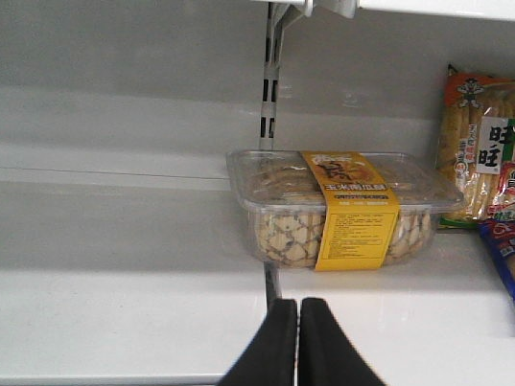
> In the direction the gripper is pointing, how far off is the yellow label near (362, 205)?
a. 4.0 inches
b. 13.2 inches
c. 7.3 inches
b. 13.2 inches
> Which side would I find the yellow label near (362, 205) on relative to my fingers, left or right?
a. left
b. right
b. right
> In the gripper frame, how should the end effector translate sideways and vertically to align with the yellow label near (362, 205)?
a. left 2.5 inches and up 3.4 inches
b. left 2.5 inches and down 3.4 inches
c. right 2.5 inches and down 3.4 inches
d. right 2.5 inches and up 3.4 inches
c. right 2.5 inches and down 3.4 inches
